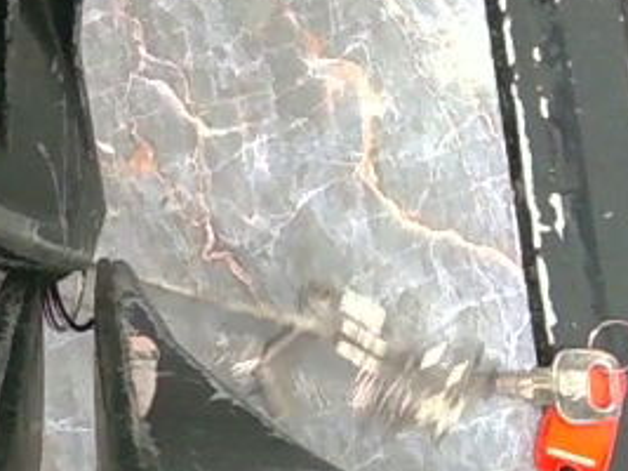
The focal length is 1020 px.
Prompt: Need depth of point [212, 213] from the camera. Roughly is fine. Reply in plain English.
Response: The distance from the camera to point [212, 213] is 40 centimeters.

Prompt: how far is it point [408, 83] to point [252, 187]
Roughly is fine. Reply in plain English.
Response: Straight-line distance, point [408, 83] to point [252, 187]: 7 centimeters.

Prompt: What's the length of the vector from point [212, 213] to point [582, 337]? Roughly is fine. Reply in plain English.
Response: Between point [212, 213] and point [582, 337], the distance is 14 centimeters.

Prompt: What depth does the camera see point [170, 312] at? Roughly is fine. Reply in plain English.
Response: The depth at point [170, 312] is 40 centimeters.

